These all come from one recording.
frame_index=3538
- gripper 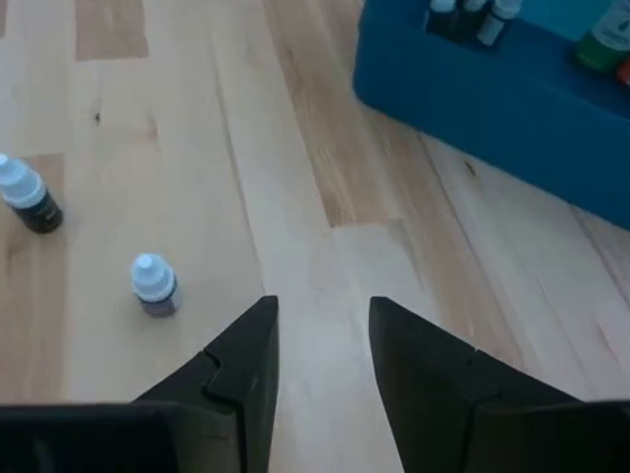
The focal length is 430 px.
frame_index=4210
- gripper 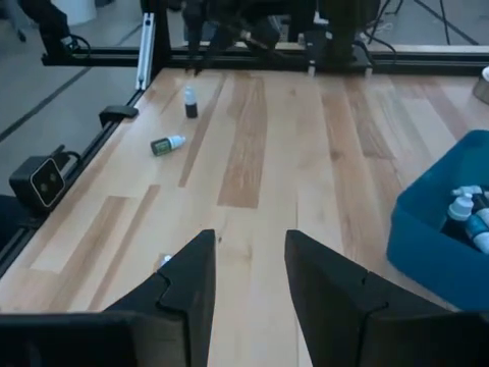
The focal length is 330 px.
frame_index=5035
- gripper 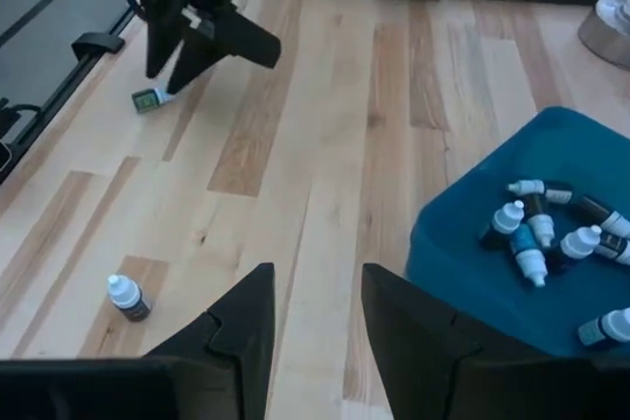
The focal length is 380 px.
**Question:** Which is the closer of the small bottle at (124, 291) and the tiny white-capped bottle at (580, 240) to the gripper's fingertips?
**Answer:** The small bottle

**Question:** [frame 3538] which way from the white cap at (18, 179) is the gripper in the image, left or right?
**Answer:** Right

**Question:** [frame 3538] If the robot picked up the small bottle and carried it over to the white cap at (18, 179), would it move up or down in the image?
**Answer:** Up

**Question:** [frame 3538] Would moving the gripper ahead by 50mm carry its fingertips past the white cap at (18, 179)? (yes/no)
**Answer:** No

